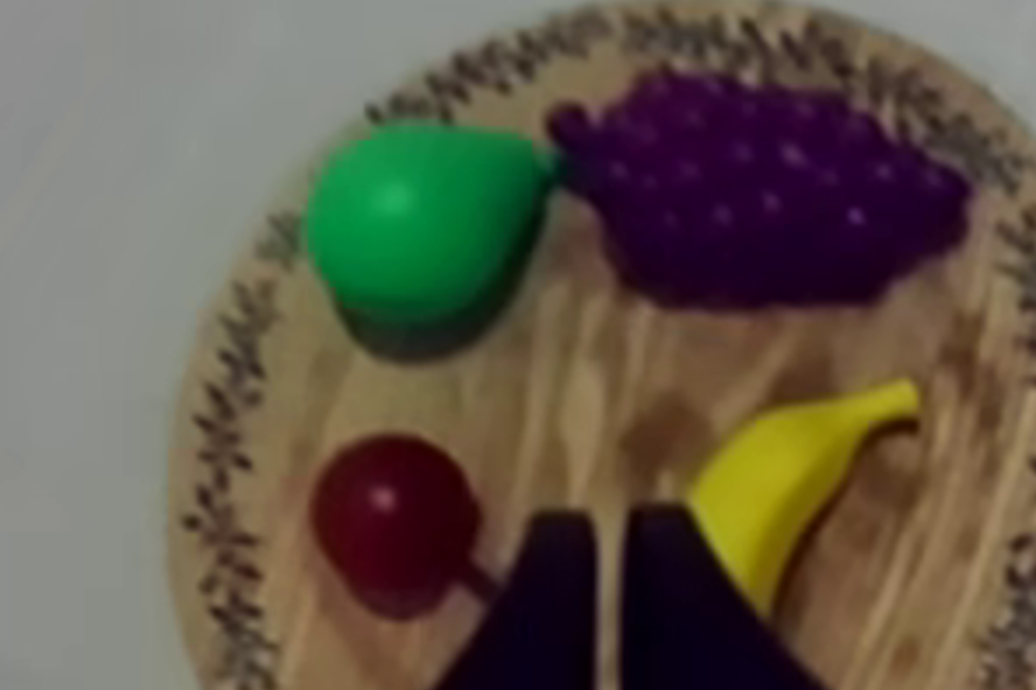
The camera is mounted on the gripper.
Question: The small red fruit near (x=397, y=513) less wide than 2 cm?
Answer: no

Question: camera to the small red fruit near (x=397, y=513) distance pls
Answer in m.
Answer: approximately 0.403 m

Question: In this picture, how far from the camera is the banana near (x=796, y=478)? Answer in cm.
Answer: approximately 38.7 cm

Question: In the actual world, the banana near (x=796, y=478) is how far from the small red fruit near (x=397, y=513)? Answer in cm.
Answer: approximately 11.9 cm

